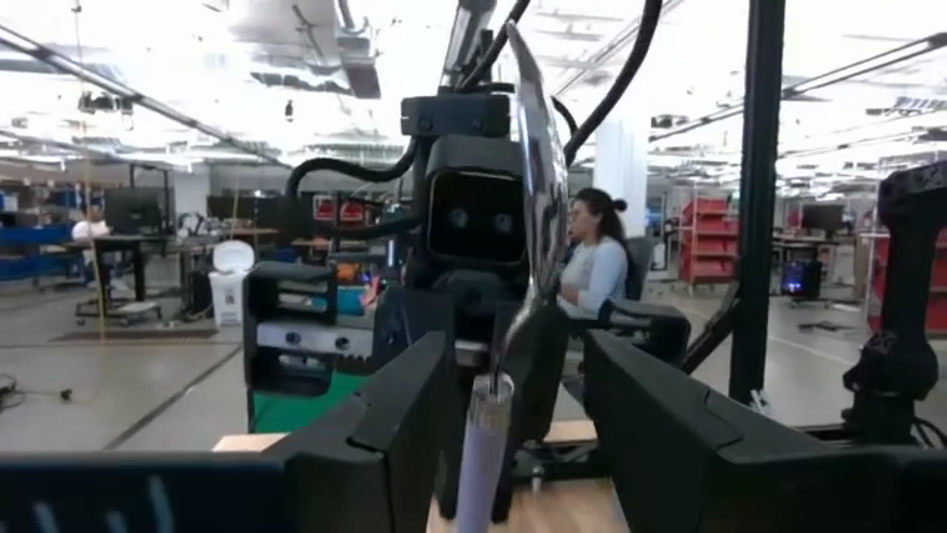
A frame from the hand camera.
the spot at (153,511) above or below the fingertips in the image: Below.
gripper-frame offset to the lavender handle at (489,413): 0 inches to the left / 1 inch down / 1 inch forward.
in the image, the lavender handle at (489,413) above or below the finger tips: Below.
